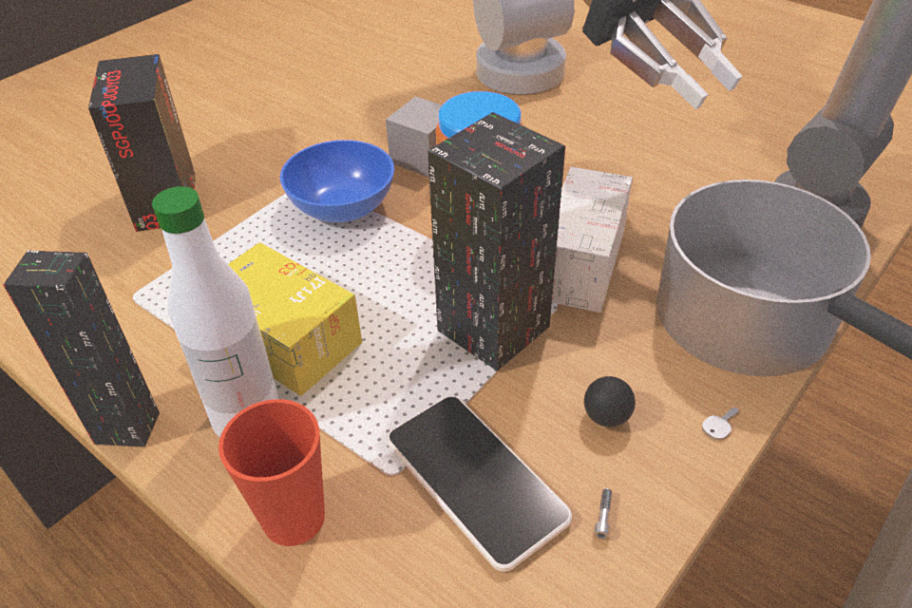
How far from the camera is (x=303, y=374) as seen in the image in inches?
27.22

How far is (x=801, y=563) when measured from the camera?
1.494 meters

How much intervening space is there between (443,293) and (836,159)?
410 mm

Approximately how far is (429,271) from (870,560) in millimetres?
1078

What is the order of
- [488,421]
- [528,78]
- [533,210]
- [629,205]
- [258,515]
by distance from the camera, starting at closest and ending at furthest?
[258,515]
[533,210]
[488,421]
[629,205]
[528,78]

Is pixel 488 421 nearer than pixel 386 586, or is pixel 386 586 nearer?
pixel 386 586

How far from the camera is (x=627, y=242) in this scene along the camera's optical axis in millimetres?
849

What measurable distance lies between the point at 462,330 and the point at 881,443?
1341 millimetres

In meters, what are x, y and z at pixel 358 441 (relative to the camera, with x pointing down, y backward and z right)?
(0.115, -0.668, -0.082)

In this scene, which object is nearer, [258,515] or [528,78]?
[258,515]

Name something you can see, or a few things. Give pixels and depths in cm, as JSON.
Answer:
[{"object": "key", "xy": [718, 425], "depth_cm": 67.1}, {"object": "box", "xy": [495, 236], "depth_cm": 61.3}]

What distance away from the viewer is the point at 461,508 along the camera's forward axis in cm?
61.0

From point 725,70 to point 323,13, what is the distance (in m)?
0.741

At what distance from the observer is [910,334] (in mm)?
601

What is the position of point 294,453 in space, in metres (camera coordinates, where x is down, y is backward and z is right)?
(0.114, -0.604, -0.123)

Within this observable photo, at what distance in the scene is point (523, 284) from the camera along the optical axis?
2.217 ft

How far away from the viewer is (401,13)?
1.261 meters

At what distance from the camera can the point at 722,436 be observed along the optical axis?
0.663 metres
